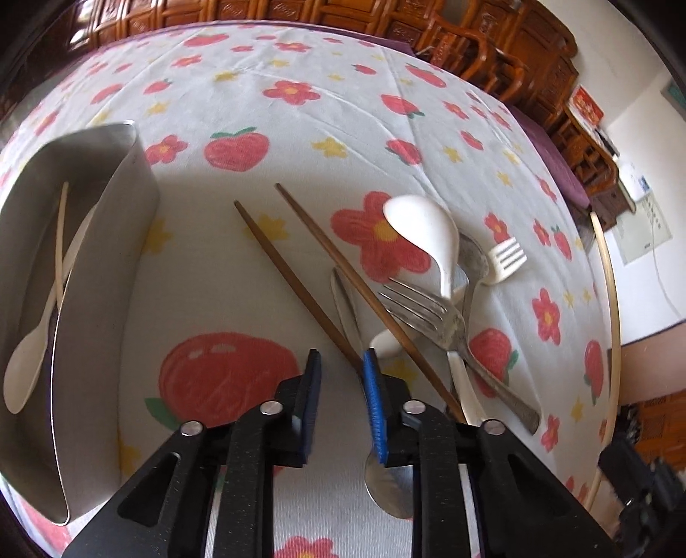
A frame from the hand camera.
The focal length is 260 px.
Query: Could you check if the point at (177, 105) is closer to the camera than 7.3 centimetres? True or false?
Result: False.
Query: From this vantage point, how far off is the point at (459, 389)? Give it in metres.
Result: About 0.136 metres.
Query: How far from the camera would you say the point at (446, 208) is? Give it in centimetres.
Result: About 19.5 centimetres.
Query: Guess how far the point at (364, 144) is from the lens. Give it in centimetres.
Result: About 19.7 centimetres.
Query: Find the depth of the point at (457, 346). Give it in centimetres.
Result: About 14.2 centimetres.
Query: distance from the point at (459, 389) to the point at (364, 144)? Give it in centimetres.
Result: About 19.7 centimetres.
